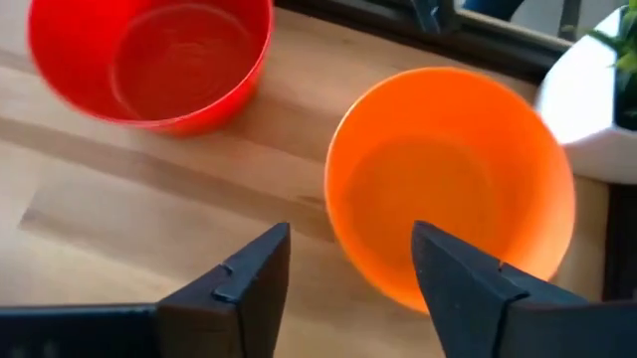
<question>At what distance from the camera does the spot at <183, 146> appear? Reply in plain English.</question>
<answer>The depth is 0.200 m.</answer>
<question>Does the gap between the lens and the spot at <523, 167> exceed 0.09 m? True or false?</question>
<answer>true</answer>
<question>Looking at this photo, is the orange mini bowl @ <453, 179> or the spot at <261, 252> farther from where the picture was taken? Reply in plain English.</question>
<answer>I think the orange mini bowl @ <453, 179>.</answer>
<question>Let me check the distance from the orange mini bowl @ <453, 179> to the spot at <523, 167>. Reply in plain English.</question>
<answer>Roughly 0.038 m.</answer>
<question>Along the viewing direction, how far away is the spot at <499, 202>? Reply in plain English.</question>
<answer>0.196 m from the camera.</answer>
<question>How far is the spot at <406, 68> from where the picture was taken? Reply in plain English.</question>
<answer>It's roughly 0.221 m from the lens.</answer>
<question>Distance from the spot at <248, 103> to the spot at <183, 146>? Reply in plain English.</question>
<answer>Straight line: 0.048 m.</answer>
